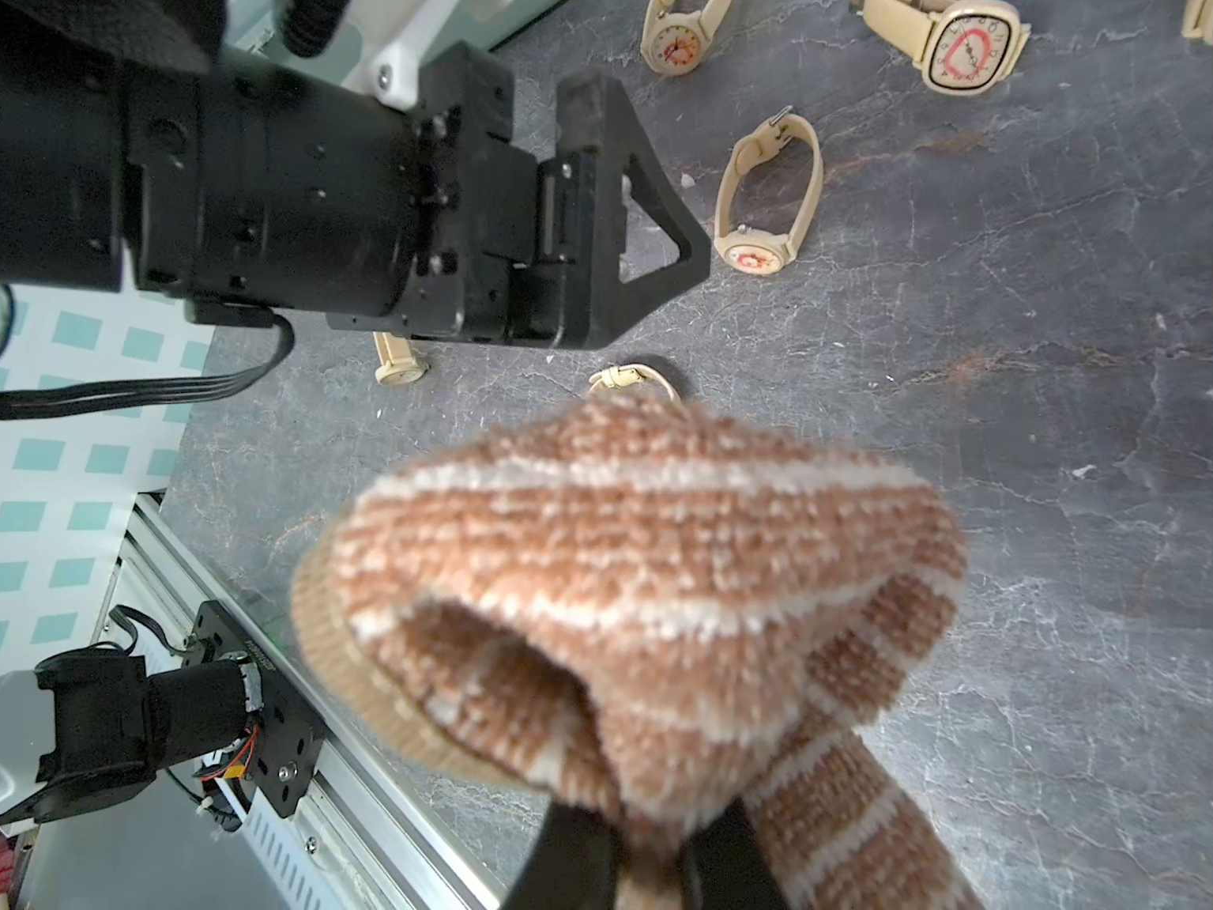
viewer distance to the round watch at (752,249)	24.3 cm
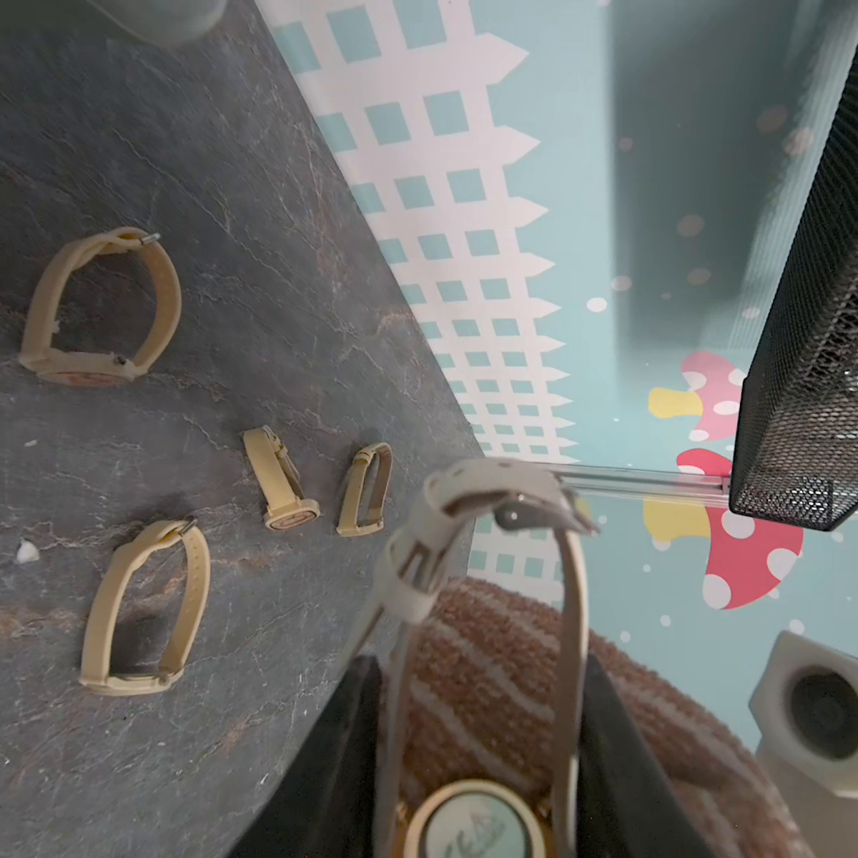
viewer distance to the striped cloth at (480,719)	6.8 cm
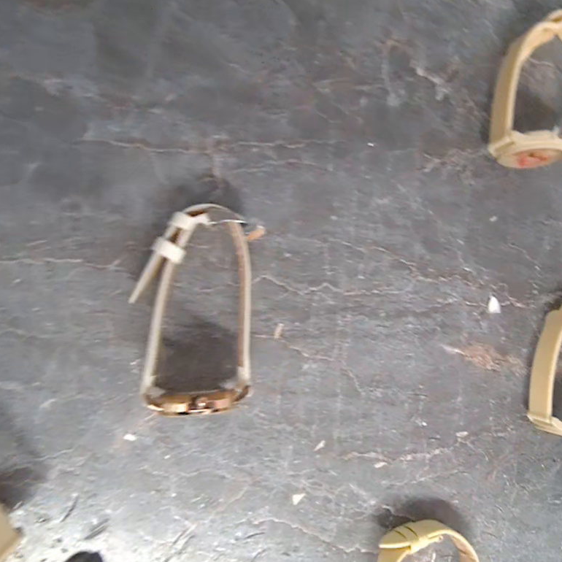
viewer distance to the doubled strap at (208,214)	17.5 cm
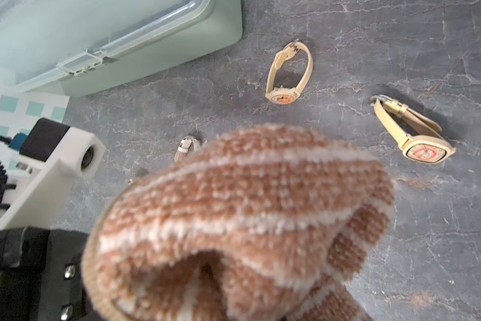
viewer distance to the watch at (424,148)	24.6 cm
